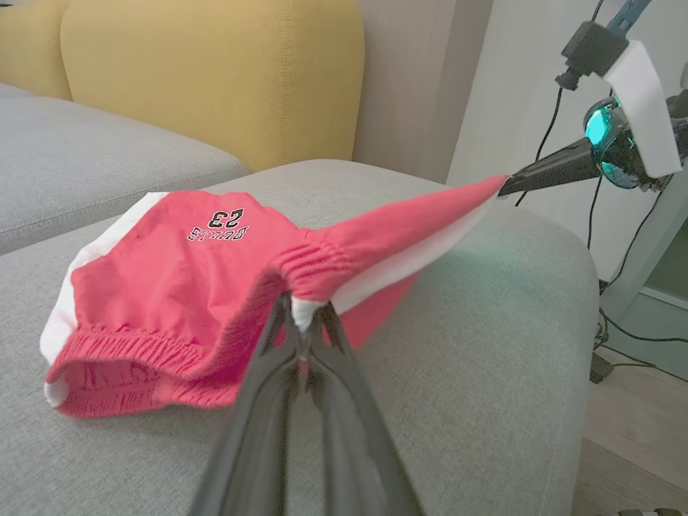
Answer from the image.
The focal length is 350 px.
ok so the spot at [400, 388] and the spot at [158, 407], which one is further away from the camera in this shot The spot at [400, 388] sits farther back.
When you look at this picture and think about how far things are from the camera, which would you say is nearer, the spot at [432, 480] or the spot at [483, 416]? Going with the spot at [432, 480].
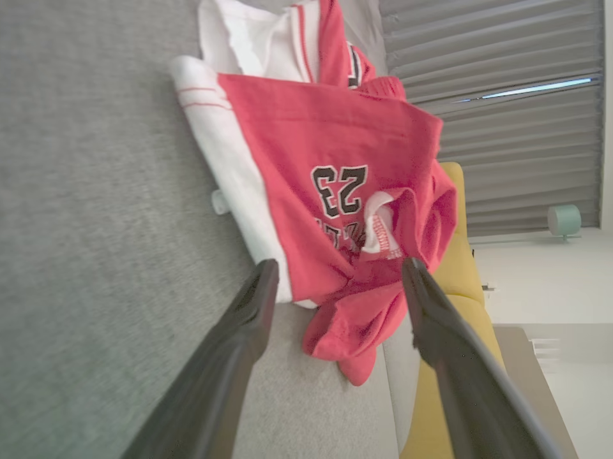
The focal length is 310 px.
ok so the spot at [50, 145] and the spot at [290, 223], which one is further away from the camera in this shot The spot at [290, 223] sits farther back.
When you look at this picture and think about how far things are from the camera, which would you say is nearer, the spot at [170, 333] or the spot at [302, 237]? Going with the spot at [170, 333].
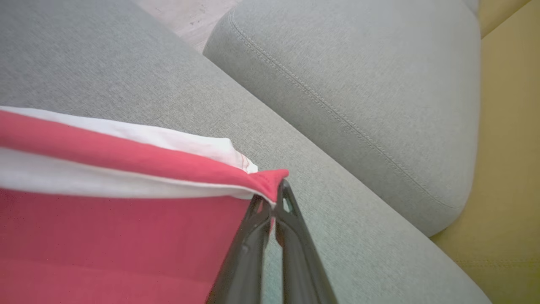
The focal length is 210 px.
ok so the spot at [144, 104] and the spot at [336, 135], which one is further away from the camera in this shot The spot at [336, 135] sits farther back.
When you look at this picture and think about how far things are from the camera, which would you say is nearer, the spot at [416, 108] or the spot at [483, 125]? Going with the spot at [416, 108].
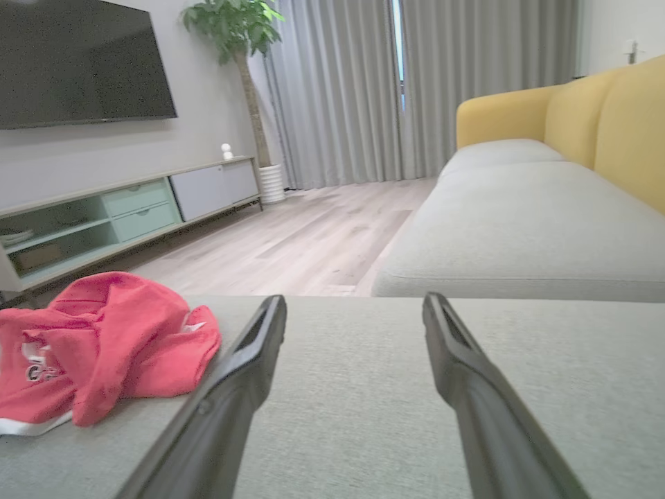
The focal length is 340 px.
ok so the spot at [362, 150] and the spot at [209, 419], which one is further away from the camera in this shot The spot at [362, 150] sits farther back.
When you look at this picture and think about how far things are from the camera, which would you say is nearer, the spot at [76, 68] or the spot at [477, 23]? Going with the spot at [76, 68].
